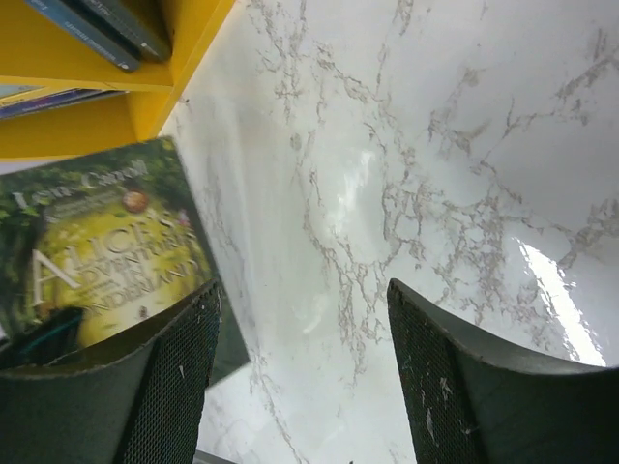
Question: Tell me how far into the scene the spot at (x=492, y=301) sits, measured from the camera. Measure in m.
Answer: About 0.185 m

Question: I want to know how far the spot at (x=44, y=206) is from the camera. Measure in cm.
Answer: About 25.9 cm

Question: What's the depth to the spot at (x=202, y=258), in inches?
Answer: About 12.3 in

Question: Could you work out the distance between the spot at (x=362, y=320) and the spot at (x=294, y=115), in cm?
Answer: About 15.3 cm

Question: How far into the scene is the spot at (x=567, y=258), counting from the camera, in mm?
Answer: About 157 mm

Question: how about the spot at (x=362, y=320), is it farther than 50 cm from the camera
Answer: No

